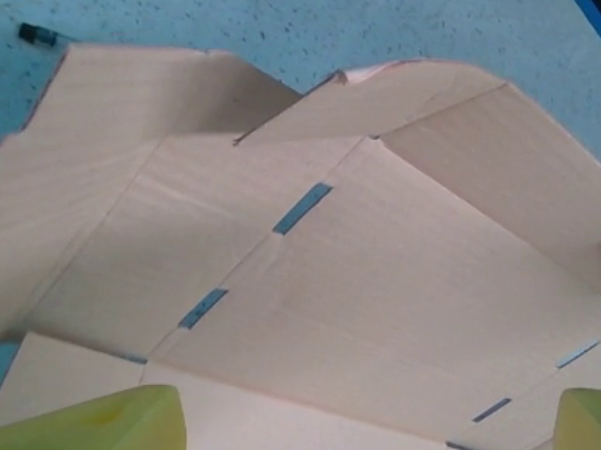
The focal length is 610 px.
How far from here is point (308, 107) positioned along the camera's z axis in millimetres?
113

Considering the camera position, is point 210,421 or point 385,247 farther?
point 210,421

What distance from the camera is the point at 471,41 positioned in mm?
472

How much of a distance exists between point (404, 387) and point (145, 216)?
0.125 m

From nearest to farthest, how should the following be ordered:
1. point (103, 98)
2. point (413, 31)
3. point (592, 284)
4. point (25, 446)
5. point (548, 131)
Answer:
point (25, 446) → point (103, 98) → point (548, 131) → point (592, 284) → point (413, 31)

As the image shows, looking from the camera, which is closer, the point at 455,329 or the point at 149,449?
the point at 149,449

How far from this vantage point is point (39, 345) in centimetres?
17.0

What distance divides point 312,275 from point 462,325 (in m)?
0.061

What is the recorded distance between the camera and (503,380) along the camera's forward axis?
23.3cm

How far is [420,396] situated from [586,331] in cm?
6.7

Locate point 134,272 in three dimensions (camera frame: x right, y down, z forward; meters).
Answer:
(-0.042, 0.012, 0.162)

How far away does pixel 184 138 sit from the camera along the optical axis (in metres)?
0.132

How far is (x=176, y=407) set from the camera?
95mm

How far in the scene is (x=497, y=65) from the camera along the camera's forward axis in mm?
473

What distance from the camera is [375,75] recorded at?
0.102m

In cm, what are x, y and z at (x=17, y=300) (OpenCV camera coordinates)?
(-6.8, 1.8, 15.3)

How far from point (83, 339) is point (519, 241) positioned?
5.04 inches

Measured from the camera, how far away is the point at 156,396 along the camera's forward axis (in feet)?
0.289

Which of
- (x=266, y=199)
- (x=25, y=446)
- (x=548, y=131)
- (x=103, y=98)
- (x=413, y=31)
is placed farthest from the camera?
(x=413, y=31)

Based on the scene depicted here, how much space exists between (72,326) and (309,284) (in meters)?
0.066

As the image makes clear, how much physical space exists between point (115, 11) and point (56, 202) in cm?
22.1

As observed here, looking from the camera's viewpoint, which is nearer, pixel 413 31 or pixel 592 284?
pixel 592 284

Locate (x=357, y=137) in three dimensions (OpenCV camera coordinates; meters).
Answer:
(0.014, -0.020, 0.140)
